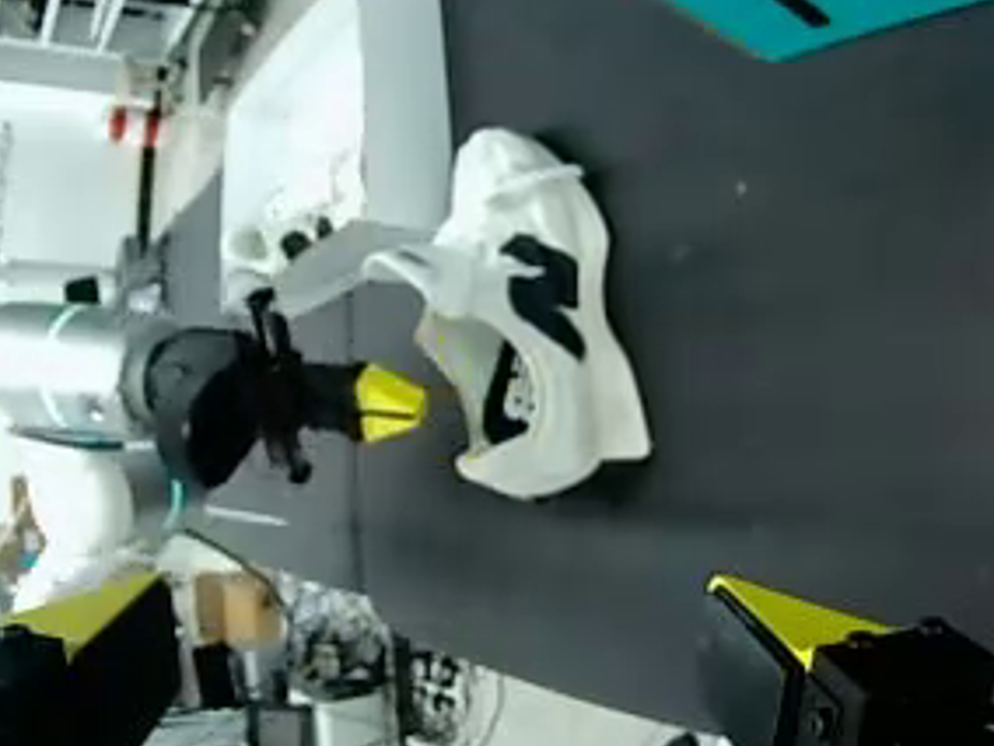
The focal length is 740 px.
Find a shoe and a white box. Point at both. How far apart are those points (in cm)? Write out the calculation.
Shoe: at (512, 271), depth ≈ 48.5 cm
White box: at (341, 131), depth ≈ 85.8 cm
Difference in the image plane ≈ 25.8 cm
Depth difference = 85.8 - 48.5 = 37.3 cm
Straight-line distance = √(difference in the image plane² + depth difference²) = √(25.8² + 37.3²) = 45.4 cm
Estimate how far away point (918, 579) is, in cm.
31.9
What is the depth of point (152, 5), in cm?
432.6
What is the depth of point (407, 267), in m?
0.48
